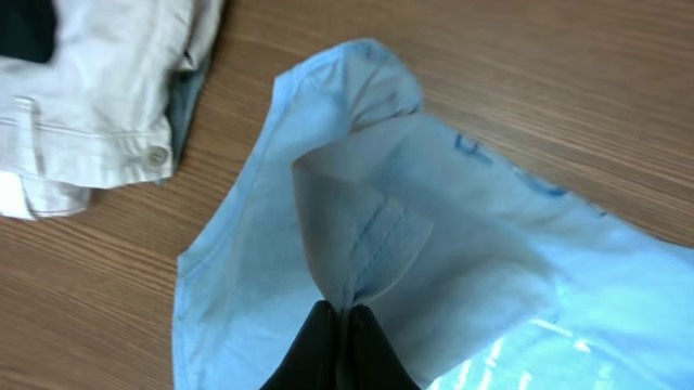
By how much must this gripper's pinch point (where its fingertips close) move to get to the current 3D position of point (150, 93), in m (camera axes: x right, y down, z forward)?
(-0.130, -0.101, 0.136)

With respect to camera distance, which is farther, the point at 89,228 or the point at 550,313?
the point at 89,228

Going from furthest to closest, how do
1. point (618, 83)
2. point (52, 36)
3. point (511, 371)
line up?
point (511, 371), point (618, 83), point (52, 36)

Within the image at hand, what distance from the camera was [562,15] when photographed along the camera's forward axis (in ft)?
0.923

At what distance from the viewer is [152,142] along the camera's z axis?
260 mm

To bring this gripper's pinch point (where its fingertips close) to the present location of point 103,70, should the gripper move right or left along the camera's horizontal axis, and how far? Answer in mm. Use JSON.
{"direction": "left", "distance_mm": 156}

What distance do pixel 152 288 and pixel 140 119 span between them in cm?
16.8

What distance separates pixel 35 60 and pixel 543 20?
36.7cm

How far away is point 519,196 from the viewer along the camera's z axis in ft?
0.973

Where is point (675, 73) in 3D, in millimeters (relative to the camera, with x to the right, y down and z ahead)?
(261, -98, 279)

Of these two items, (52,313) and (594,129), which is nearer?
(594,129)

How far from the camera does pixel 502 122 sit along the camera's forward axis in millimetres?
292

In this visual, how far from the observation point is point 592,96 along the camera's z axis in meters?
0.285

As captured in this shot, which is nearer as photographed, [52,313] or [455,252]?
[455,252]

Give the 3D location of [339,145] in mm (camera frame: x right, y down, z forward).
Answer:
(-7, -42, 297)

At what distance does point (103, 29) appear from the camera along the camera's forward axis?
21.9cm

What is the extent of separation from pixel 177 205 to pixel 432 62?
25.6cm

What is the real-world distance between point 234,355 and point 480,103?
0.314 metres

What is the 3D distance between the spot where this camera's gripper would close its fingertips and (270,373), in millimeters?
274

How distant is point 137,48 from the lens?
219mm

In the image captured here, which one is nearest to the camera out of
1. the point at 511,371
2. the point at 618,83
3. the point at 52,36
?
the point at 52,36

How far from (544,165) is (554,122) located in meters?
0.035

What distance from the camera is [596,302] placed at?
299 millimetres

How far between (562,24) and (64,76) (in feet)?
1.203

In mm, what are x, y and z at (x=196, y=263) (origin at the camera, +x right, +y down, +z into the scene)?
(-138, 62, 320)

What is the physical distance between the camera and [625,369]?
1.015ft

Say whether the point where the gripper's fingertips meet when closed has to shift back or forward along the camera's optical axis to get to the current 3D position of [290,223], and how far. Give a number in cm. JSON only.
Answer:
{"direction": "forward", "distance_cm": 21.3}
